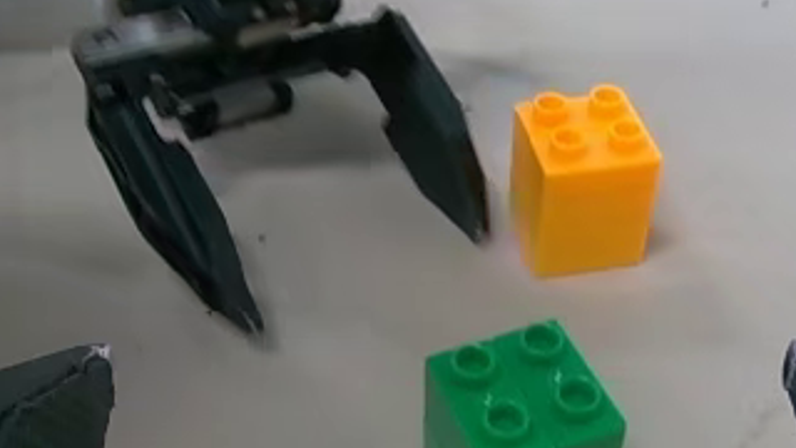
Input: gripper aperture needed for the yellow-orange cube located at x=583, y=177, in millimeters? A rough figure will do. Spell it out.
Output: thirty-nine millimetres
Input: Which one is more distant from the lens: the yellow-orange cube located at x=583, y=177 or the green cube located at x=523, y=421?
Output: the yellow-orange cube
